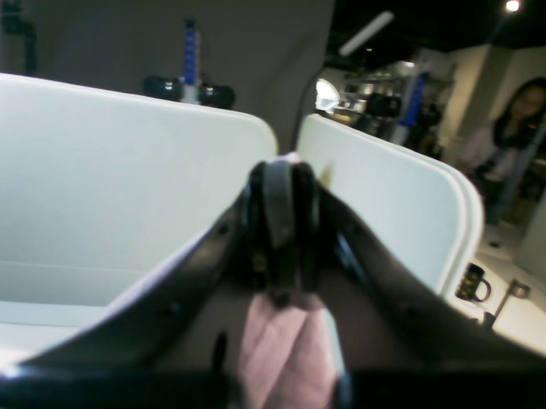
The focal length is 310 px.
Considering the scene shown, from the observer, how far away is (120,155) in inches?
22.43

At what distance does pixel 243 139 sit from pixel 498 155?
2.071 meters

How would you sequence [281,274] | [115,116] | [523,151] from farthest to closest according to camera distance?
[523,151]
[115,116]
[281,274]

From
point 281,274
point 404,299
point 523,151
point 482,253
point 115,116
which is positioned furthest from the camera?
point 523,151

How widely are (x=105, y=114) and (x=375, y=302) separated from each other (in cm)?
59.4

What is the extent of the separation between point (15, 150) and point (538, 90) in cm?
233.4

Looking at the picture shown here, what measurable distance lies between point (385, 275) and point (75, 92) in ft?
2.006

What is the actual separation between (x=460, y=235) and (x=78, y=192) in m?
0.618

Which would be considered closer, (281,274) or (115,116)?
(281,274)

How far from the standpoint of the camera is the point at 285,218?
0.094 metres

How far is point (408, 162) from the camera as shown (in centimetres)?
41.5

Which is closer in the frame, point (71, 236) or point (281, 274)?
point (281, 274)

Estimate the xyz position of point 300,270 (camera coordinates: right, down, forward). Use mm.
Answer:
(9, 21, 98)

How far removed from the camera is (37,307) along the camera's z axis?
2.162ft

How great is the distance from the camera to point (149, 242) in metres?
0.634

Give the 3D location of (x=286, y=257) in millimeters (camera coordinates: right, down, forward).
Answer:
(4, 16, 95)

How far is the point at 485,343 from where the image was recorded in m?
0.049

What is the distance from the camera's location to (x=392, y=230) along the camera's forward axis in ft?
1.435

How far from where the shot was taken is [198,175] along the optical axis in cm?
59.1

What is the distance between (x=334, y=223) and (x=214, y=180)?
20.82 inches

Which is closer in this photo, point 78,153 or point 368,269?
point 368,269

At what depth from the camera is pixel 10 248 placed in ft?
2.039

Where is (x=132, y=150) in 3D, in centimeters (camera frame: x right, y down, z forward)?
(-24.8, -9.5, 56.8)
